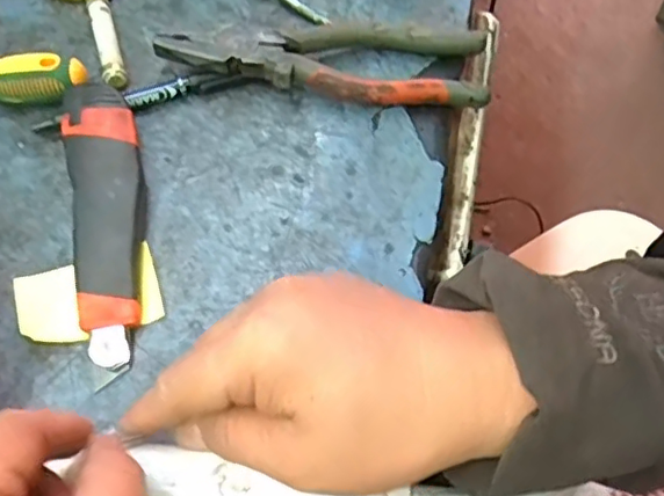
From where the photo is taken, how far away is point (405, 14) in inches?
17.48

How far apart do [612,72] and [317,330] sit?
1.432 metres

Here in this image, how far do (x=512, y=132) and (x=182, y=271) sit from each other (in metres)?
1.162

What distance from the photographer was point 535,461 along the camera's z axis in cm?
24.0

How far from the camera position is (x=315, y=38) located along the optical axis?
41.2 cm

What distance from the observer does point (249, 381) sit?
0.247 metres

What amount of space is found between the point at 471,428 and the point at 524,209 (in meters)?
1.088

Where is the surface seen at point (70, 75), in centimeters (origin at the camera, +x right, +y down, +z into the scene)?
(-14.9, -9.8, 38.9)

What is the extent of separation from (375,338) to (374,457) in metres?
0.042

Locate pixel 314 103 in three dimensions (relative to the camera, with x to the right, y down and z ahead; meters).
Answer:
(-0.011, -0.086, 0.408)

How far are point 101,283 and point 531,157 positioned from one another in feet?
3.783

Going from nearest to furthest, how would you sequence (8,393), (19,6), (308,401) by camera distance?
(308,401)
(8,393)
(19,6)

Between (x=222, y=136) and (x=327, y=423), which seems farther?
(x=222, y=136)

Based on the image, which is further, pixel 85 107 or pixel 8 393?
pixel 85 107

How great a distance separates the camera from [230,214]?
1.225 feet

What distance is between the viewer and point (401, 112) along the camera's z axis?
1.314ft

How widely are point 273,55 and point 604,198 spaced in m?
1.050

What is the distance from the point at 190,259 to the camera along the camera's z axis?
0.360 metres

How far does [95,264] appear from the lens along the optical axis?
34.0 cm

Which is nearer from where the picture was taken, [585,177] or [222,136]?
[222,136]

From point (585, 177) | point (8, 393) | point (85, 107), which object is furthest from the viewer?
point (585, 177)

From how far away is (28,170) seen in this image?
1.265 ft

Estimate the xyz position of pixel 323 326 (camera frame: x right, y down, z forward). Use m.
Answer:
(-0.003, 0.029, 0.252)
